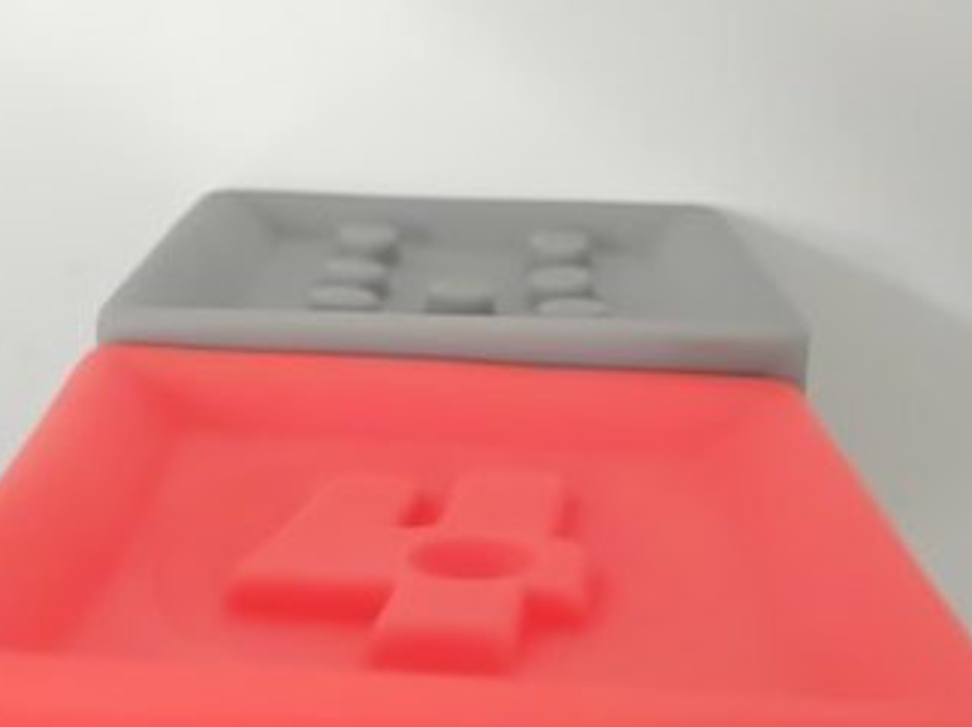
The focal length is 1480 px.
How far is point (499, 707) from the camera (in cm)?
6.8
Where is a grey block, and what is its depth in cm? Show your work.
Location: (508, 282)
Endpoints: (147, 260), (783, 296)
Span in pixels = sqrt((783 - 147)**2 + (296 - 260)**2) = 637 px
Actual span ~ 5.8 cm
Distance from the camera = focal length * actual span / span in pixels = 1480 * 5.8 / 637 = 13.5 cm
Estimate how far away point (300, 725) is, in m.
0.067
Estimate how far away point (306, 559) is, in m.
0.080
